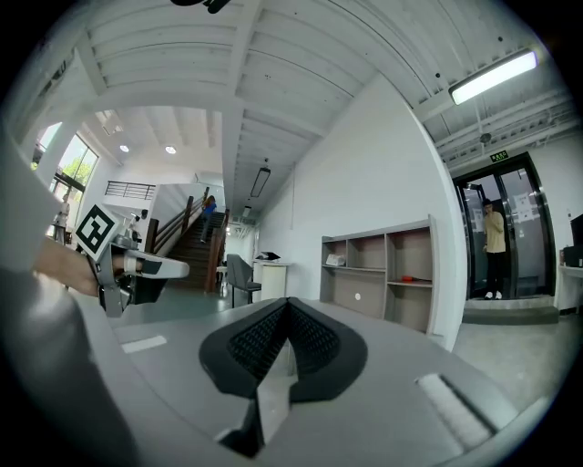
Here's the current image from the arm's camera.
Depth to point [318, 205], please. Answer: Point [318, 205] sits about 1.64 metres away.
Depth to point [340, 243], please. Answer: Point [340, 243] sits about 1.20 metres away.
Depth to point [283, 275], please. Answer: Point [283, 275] sits about 1.64 metres away.
Depth to point [189, 260], please. Answer: Point [189, 260] sits about 3.09 metres away.
